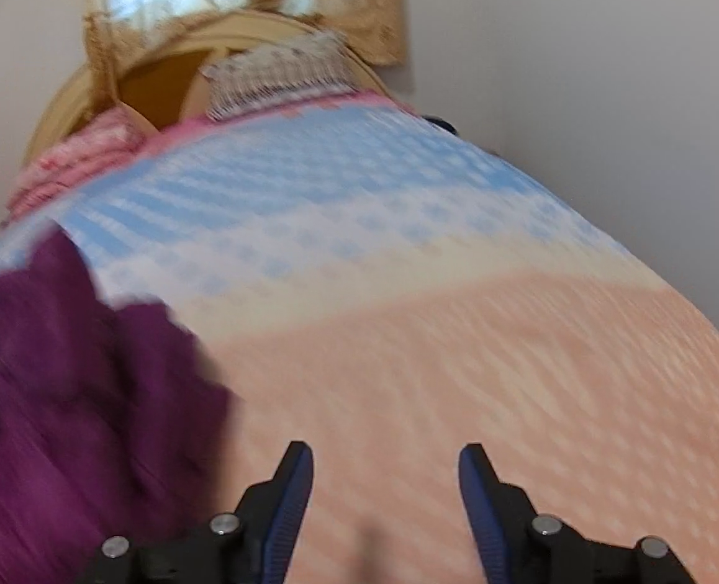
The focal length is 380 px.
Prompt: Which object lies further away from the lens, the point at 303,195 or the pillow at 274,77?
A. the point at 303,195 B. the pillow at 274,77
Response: B

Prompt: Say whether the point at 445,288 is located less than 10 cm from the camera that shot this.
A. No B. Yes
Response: A

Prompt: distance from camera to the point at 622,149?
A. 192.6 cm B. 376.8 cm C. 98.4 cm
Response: C

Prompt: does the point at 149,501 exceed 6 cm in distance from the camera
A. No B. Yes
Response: B

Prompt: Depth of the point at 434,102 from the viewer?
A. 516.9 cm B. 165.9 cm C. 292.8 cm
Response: B

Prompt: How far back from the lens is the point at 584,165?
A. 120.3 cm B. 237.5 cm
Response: A

